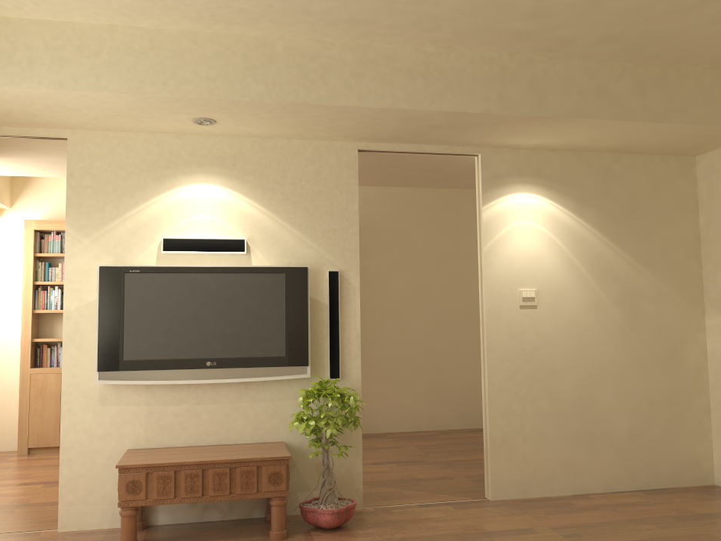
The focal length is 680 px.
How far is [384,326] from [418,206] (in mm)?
1552

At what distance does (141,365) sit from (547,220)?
3.11 meters

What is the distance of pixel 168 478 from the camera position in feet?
13.0

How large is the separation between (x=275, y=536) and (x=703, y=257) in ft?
12.8

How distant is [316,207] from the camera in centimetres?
480

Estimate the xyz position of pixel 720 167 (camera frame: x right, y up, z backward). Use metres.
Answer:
(2.78, 0.80, -5.21)

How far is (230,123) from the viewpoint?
4412 millimetres

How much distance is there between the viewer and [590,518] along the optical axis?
14.5ft

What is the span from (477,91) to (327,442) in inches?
99.6

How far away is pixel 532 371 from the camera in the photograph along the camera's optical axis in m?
5.04

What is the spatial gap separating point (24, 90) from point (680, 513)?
4829 mm

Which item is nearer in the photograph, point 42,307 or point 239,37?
point 239,37

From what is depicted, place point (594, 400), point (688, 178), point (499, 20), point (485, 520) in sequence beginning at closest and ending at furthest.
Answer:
point (499, 20), point (485, 520), point (594, 400), point (688, 178)

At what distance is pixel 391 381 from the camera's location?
8.12 meters

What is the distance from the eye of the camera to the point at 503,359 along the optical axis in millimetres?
4997

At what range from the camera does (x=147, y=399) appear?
4.47 meters

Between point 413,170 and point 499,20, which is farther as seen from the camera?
point 413,170

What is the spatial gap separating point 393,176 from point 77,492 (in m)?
3.54

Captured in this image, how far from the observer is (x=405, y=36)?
13.3 feet

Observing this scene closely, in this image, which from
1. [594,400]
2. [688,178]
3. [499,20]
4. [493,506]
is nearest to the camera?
[499,20]

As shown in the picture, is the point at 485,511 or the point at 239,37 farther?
the point at 485,511

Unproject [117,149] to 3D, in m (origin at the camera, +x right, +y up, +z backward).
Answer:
(-1.63, 0.82, -4.56)

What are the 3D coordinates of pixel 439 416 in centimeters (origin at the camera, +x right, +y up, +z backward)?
(96, -177, -821)
